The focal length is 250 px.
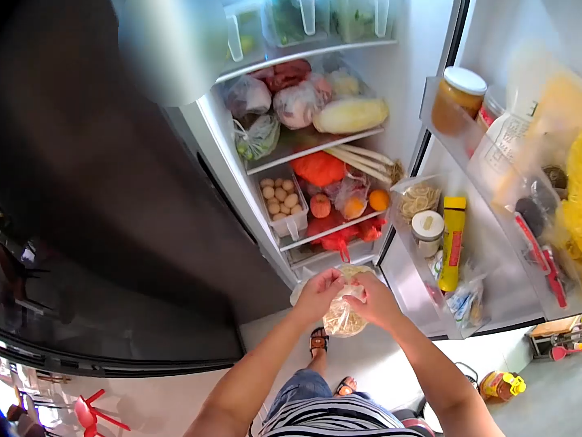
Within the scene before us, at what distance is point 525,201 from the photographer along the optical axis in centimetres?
19.8

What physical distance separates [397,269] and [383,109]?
0.868 meters

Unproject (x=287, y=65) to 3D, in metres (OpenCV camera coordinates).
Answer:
(-0.027, -0.424, 0.604)

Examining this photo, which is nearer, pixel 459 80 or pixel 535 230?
pixel 535 230

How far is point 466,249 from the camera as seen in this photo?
507 mm

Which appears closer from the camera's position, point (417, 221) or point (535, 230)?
point (535, 230)

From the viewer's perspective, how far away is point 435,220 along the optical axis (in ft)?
1.778

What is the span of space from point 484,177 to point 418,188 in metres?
0.313

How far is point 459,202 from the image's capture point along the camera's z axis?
18.65 inches

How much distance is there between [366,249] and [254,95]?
1014mm

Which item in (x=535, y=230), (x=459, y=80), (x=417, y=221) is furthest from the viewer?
(x=417, y=221)

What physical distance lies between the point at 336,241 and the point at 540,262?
0.828 m

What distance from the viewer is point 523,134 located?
0.594ft

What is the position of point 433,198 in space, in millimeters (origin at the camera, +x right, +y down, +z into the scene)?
(359, -51, 559)

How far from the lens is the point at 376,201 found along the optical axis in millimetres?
878

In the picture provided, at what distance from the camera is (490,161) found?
0.246m

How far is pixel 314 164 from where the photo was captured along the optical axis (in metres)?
0.834

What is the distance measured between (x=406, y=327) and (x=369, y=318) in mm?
79

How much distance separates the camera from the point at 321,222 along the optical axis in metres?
1.003

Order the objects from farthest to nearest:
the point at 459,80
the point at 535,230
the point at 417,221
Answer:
the point at 417,221 > the point at 459,80 > the point at 535,230

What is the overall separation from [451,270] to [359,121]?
47.0 cm

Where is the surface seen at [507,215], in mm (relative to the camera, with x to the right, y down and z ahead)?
(288, -4, 243)
